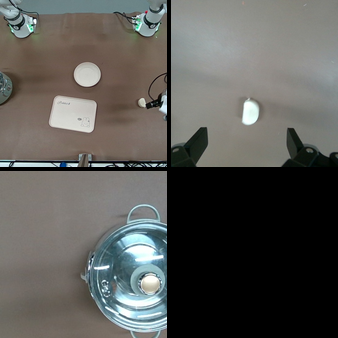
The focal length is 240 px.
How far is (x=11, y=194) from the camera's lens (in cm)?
63.8

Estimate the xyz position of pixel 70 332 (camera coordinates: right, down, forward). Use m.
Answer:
(-0.035, 0.216, 0.663)

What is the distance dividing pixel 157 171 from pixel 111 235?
23.4cm

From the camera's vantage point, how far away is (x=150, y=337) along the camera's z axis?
640 millimetres

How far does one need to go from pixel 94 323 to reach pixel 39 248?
0.25 m

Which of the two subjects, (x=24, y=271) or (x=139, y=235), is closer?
(x=139, y=235)

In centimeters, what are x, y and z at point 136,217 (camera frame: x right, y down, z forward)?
(13.8, -9.7, 61.2)

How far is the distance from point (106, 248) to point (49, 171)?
261 millimetres

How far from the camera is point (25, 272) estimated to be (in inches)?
25.86

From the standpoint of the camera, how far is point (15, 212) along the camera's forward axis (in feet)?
2.11

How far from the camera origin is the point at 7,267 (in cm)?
66.0

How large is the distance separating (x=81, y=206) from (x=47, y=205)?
0.09 metres

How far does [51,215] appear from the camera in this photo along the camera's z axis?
63.4 centimetres

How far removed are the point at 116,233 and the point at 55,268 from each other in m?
0.22

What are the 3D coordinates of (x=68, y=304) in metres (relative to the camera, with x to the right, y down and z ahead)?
(-0.040, 0.135, 0.655)

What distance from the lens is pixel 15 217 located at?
0.64m

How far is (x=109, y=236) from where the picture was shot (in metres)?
0.50

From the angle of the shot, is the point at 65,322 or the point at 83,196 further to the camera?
the point at 65,322

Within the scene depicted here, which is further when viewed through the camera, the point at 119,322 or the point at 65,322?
the point at 65,322

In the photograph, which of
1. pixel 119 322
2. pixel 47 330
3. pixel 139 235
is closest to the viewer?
pixel 119 322

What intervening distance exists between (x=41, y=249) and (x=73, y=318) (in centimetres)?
20.7

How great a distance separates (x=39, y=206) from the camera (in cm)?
63.5

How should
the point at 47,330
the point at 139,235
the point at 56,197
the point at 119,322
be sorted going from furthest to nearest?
the point at 47,330 > the point at 56,197 > the point at 139,235 > the point at 119,322
